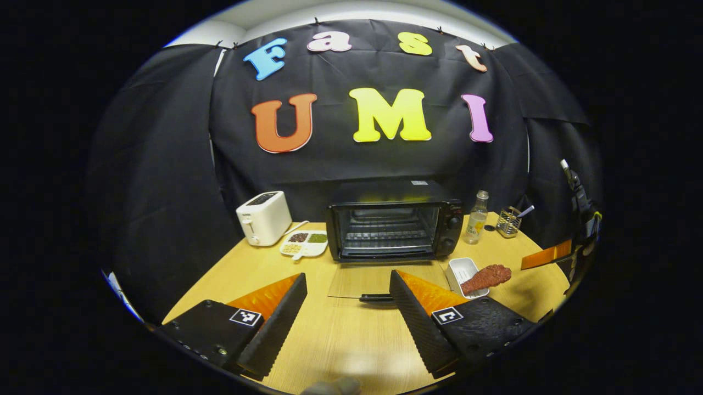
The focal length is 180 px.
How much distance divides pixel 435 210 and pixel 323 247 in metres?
0.334

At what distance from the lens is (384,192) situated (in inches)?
17.32

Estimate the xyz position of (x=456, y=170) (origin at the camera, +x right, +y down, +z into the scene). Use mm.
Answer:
(479, -155, 674)

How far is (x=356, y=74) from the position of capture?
0.575 m

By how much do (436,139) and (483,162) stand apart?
0.920 ft

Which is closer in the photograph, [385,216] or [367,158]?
[385,216]

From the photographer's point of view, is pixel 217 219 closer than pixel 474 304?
No

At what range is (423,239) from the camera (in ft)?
1.437

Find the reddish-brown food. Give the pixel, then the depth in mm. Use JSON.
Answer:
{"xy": [486, 277], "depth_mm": 244}

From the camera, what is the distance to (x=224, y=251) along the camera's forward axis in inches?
25.22

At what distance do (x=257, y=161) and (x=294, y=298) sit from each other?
706mm

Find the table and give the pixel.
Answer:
[340,340]

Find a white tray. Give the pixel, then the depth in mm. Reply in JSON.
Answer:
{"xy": [461, 271], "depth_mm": 338}

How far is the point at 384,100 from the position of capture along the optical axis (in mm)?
621

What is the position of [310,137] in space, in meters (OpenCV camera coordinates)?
(-0.159, -0.288, 0.656)

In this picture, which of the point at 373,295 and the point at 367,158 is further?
the point at 367,158

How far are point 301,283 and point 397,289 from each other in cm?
7.9

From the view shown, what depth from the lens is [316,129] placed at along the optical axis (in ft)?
2.119

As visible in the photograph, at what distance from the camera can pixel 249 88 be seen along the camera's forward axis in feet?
1.755

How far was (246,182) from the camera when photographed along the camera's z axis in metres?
0.680

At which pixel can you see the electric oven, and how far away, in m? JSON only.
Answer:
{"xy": [393, 222], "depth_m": 0.557}
